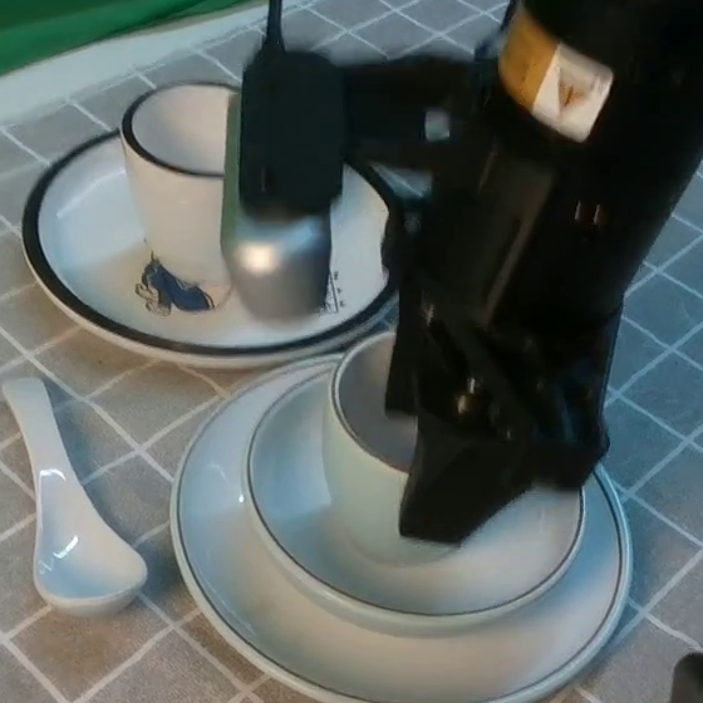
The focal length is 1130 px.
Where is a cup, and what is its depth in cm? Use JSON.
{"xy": [365, 440], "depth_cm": 38.1}
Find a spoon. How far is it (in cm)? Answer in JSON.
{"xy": [87, 563], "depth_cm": 43.1}
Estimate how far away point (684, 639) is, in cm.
44.7
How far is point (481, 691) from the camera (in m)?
0.405
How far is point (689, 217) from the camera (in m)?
0.638
